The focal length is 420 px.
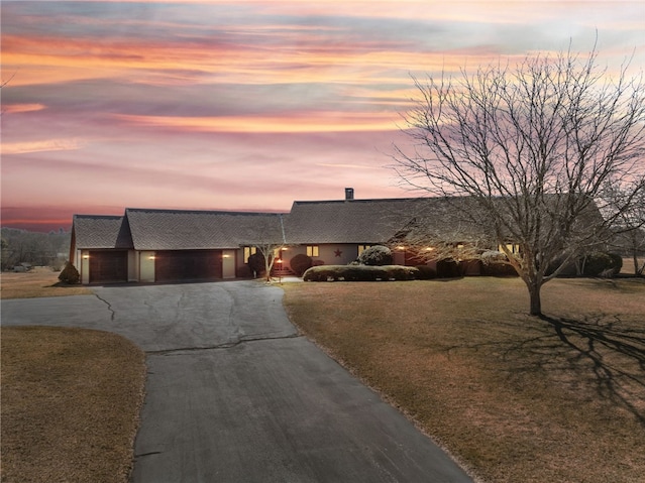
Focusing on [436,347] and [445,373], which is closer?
[445,373]

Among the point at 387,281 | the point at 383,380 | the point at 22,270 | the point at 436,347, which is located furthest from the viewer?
the point at 22,270

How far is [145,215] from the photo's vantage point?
37.9 meters

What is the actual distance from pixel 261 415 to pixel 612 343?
12247 millimetres

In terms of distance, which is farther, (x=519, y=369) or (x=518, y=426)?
(x=519, y=369)

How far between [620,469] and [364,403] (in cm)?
492

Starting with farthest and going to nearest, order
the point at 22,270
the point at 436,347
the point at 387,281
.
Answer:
the point at 22,270
the point at 387,281
the point at 436,347

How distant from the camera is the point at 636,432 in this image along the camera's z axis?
8.37 meters

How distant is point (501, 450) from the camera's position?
25.4 feet

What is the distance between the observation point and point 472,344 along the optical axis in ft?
47.1

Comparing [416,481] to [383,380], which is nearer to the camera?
[416,481]

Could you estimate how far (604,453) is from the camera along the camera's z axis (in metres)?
7.61

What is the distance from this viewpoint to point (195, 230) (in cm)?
3852

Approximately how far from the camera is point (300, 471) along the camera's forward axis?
7.08 metres

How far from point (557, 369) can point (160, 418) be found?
416 inches

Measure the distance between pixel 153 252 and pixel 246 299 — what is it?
15.5 metres

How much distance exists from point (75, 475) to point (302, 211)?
1478 inches

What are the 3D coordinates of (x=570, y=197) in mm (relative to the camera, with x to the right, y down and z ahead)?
(9582, -1709, 16081)

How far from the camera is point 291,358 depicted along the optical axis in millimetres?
13141

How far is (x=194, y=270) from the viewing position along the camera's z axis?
36484 mm

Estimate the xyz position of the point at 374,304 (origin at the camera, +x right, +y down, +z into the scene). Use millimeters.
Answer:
(2683, 3201, 21292)

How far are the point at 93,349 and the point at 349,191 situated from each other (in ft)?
115

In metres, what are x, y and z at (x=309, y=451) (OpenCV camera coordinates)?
(-0.24, 3.89, 7.72)
